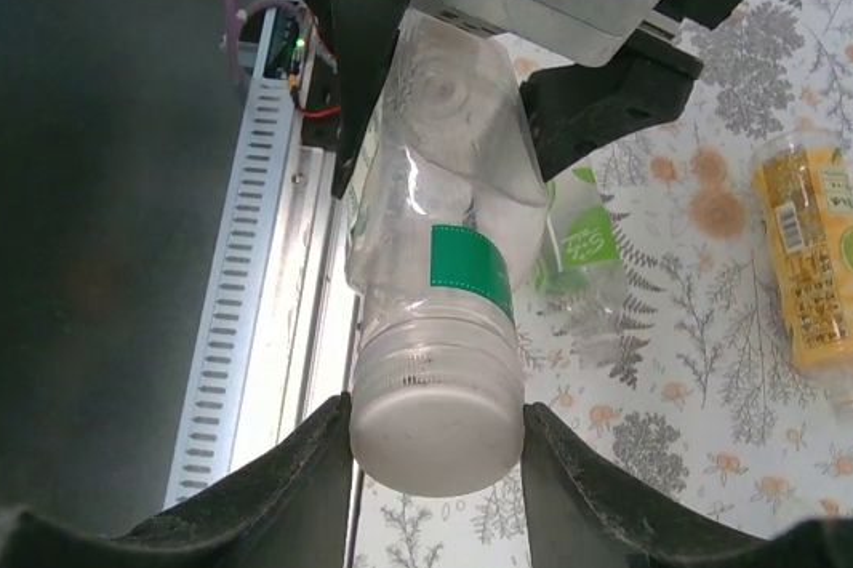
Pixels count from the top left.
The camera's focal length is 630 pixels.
- Hooking the yellow bottle at (832, 304) and towing it rightward across the picture would take it which way, toward the centre or away from the centre?
- away from the centre
- Which direction would be a mistaken instruction for sliding from the yellow bottle at (832, 304) over to the pale whitish cap at (437, 428) in this image, left or right?
- right
- Scanning upward from the bottom edge of the image, which of the yellow bottle at (832, 304) or the pale whitish cap at (437, 428) do you hit first?
- the pale whitish cap
- If the two objects were actually the same size, which would look bigger in the image, the yellow bottle at (832, 304) or the pale whitish cap at (437, 428)?
- the pale whitish cap
